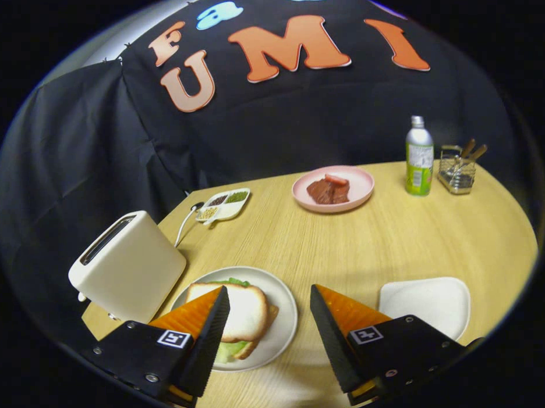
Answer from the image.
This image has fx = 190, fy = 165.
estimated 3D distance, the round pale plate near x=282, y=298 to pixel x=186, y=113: 92 cm.
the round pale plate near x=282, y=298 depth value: 23 cm.
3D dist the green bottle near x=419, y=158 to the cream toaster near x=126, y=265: 57 cm.
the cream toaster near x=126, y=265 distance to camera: 22 cm.
